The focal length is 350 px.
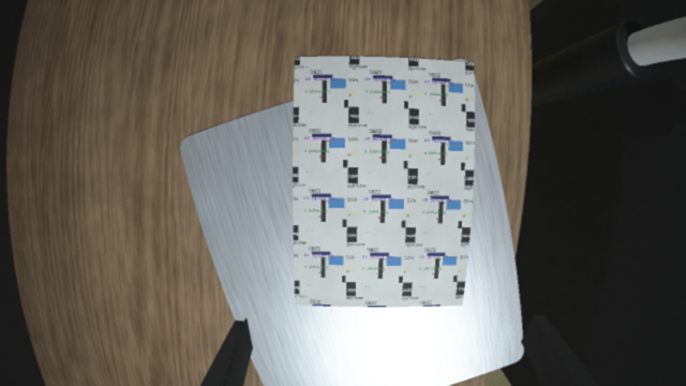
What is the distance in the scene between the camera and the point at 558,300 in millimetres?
730

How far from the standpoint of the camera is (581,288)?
2.116 ft

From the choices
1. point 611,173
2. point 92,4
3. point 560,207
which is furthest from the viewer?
point 560,207

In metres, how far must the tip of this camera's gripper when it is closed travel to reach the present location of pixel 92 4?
0.59

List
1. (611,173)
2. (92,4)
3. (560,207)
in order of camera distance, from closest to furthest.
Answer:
(92,4) → (611,173) → (560,207)

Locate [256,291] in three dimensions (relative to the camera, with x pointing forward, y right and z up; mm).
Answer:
(410, -107, -122)

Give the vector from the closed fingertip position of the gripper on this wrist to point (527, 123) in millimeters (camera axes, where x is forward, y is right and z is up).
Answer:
(271, 208, 132)

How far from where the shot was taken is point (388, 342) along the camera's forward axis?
411 millimetres

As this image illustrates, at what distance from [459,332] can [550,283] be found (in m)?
0.55

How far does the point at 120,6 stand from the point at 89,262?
380 mm

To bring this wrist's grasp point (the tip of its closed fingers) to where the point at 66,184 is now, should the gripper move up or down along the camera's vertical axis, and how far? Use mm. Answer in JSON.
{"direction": "up", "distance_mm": 59}

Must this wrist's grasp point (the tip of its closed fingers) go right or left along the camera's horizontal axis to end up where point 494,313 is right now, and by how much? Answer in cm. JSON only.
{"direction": "right", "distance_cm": 18.0}

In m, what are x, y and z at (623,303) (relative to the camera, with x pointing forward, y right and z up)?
(0.494, 0.545, -0.216)

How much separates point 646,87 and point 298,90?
25.06 inches

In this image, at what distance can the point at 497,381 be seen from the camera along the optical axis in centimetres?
124.2

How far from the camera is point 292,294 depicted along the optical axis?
40.8 cm

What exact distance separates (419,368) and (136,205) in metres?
0.44

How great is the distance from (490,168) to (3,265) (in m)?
0.81

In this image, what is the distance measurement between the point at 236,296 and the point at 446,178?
295mm

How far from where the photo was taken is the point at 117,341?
0.43 metres

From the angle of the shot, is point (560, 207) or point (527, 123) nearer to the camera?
point (527, 123)

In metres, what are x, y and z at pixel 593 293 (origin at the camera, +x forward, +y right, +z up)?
(0.598, 0.548, -0.219)

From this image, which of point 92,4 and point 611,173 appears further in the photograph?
point 611,173

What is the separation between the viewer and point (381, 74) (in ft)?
1.23

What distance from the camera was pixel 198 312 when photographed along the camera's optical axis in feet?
1.37

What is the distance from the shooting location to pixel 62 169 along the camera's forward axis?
1.331 ft

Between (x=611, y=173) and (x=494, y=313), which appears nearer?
(x=494, y=313)
